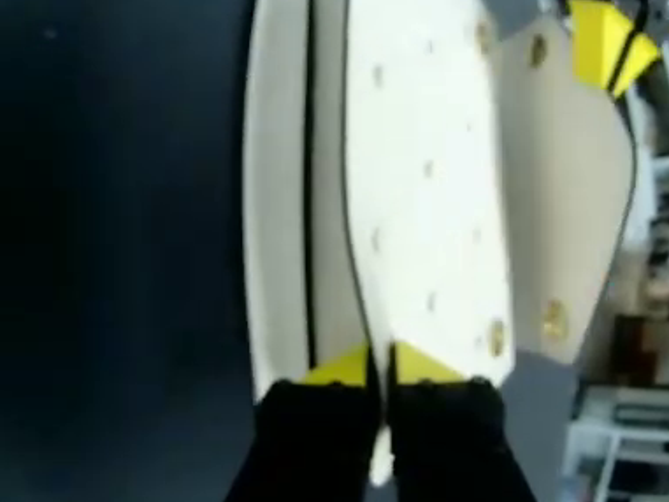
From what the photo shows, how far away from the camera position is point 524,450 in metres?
0.312

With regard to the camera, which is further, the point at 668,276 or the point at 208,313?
the point at 668,276

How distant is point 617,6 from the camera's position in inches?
3.74

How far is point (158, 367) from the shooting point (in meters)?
0.115

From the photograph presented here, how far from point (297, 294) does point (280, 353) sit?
2.4cm

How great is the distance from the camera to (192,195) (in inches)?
4.87

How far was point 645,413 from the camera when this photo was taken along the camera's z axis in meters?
2.086

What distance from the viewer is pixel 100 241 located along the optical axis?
4.09 inches

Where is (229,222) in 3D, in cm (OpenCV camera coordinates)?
(-3.8, -1.0, 13.2)

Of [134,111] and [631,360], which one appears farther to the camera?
[631,360]

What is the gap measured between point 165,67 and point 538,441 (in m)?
0.460

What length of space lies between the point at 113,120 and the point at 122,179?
20 mm

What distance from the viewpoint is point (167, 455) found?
0.115 metres

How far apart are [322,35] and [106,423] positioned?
0.175 meters

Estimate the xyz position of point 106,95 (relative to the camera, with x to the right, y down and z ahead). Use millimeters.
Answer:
(-79, -48, 101)

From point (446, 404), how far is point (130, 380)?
10.0 centimetres

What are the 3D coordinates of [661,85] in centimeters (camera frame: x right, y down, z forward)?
(233.0, -112.8, 171.5)

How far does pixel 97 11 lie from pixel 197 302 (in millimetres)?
111

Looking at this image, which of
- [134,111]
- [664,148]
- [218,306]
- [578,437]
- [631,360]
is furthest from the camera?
[631,360]

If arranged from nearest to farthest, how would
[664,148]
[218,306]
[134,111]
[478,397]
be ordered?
[478,397] < [134,111] < [218,306] < [664,148]

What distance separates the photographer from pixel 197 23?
11.8cm

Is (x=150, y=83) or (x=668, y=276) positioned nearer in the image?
(x=150, y=83)

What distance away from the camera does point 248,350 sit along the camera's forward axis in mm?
135
